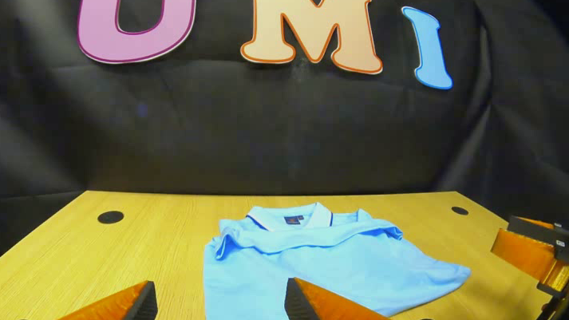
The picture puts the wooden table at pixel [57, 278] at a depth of 0.191 metres.
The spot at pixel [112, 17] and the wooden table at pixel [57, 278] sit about 0.557 metres from each other.
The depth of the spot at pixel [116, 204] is 0.432 metres.
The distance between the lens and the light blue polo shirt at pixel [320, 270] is 0.310 metres.
